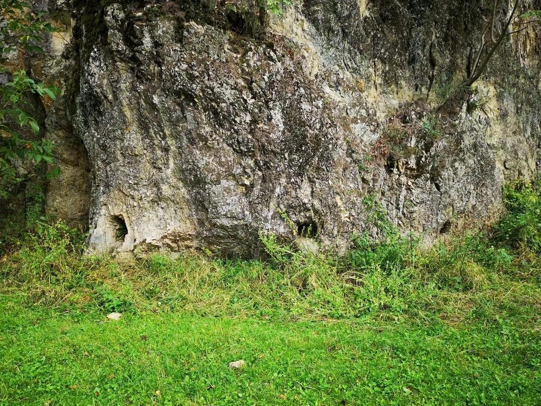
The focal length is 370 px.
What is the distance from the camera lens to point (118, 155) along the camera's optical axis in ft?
19.6

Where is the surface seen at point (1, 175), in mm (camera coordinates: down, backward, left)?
(-431, -5833, 4204)

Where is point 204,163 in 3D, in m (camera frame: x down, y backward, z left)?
(-0.63, -5.92, 1.05)

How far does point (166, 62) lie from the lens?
18.9 ft

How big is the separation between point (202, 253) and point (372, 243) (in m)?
2.86

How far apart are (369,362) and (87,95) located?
5.60 meters

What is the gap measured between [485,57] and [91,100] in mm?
7416

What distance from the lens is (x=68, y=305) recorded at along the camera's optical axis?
501 cm

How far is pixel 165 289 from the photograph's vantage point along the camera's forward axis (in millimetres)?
5386

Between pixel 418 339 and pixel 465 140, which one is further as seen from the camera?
pixel 465 140

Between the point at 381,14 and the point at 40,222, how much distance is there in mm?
7265

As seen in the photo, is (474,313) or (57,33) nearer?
(474,313)

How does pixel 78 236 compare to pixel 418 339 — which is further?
pixel 78 236

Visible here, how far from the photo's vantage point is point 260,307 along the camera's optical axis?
202 inches

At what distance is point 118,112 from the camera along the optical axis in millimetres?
5882

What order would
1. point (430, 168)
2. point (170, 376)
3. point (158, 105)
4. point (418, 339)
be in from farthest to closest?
point (430, 168)
point (158, 105)
point (418, 339)
point (170, 376)

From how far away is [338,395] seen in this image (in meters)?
3.42

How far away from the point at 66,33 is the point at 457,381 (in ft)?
26.2

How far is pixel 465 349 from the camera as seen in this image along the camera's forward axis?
13.5 feet

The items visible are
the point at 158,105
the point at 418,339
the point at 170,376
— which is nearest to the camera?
the point at 170,376

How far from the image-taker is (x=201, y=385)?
350 cm

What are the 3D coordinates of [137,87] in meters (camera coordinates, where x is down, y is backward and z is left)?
(-1.81, -5.83, 2.09)

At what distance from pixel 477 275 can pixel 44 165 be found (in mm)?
7633
